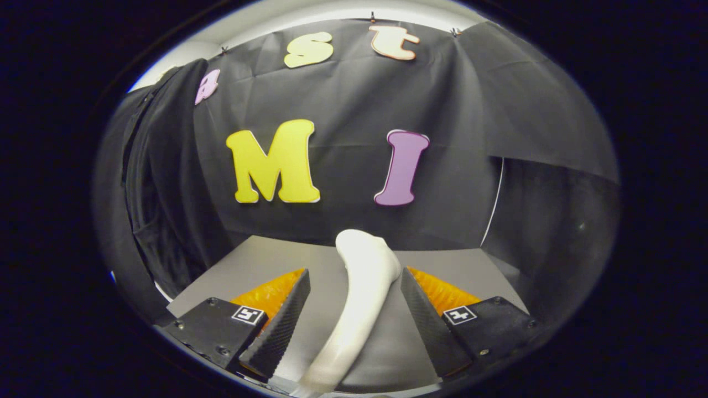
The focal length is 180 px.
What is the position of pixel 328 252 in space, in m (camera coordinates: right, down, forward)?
(-0.060, 0.114, 0.329)

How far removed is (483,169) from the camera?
522mm

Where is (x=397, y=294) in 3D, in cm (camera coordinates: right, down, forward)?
(5.5, 15.1, 21.7)

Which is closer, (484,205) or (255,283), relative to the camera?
(255,283)

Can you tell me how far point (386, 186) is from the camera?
61.5cm

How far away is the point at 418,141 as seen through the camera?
0.554m

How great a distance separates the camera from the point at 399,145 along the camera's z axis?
56.2 centimetres

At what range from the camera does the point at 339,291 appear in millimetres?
230

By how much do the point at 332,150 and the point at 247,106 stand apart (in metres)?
0.433

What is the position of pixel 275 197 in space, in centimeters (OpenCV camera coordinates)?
(-31.4, -1.7, 62.1)

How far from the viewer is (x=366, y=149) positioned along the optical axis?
569 millimetres

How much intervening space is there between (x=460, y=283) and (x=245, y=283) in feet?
1.105

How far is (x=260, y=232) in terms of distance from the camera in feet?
2.217

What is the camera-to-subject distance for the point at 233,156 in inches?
22.23

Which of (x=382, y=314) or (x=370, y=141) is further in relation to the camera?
(x=370, y=141)

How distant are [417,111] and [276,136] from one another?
504 millimetres

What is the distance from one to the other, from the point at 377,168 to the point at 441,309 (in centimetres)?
55.1

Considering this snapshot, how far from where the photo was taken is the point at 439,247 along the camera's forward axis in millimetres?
662

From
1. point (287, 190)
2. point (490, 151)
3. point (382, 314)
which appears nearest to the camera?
point (382, 314)

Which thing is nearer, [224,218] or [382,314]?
[382,314]

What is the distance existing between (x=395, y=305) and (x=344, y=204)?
47.3 cm

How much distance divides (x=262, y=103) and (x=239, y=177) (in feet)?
1.146

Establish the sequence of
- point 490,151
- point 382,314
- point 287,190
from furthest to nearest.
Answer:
point 287,190, point 490,151, point 382,314
